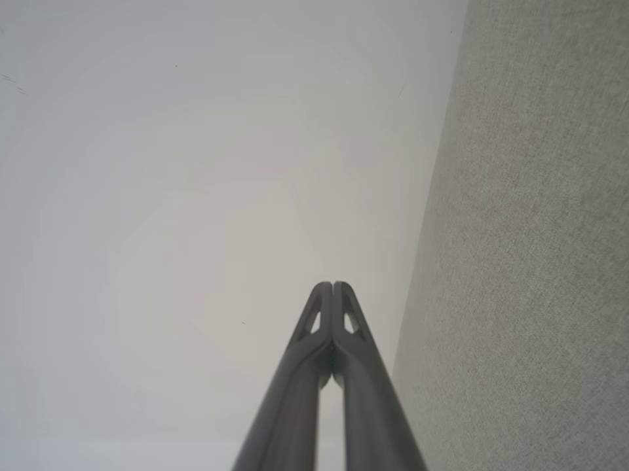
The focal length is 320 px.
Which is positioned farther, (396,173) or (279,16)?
(396,173)

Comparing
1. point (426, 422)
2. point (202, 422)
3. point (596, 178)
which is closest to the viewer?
point (596, 178)

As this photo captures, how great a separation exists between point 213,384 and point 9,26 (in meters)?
0.707

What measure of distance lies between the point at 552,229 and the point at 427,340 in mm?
220

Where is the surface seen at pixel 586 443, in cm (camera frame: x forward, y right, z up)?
(14.2, 12.8, -9.8)

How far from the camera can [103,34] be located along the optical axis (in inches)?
16.53

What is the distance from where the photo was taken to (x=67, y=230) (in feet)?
1.800

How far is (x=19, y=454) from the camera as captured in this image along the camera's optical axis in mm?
786

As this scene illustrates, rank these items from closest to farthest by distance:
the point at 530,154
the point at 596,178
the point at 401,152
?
the point at 596,178
the point at 530,154
the point at 401,152

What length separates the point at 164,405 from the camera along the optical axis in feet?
2.484

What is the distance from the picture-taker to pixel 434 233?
338mm

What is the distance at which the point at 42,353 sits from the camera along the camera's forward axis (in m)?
0.664

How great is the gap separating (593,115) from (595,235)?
5.5 centimetres

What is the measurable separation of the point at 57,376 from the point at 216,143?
62.2cm

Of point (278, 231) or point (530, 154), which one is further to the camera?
point (278, 231)

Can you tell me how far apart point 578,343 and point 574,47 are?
0.145m

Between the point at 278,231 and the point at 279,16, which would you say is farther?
the point at 278,231

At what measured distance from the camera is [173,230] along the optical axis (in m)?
0.571

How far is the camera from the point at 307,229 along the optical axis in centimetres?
57.6

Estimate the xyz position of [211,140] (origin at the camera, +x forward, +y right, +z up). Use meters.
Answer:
(0.502, -0.157, 0.146)

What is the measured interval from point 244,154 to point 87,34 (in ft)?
0.811

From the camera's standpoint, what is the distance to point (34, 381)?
2.281ft

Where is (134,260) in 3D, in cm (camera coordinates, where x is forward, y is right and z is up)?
(59.7, -32.5, -4.5)
